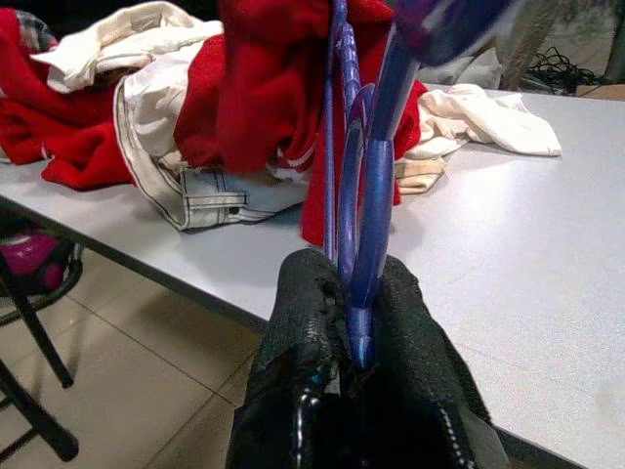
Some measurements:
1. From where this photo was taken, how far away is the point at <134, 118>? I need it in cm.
37.3 centimetres
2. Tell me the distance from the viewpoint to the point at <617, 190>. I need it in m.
0.375 metres
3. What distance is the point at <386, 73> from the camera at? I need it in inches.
2.4 inches
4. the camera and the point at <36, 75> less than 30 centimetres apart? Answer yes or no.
No
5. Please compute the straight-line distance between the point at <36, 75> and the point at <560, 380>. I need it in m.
0.565 metres
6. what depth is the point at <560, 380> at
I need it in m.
0.205 metres
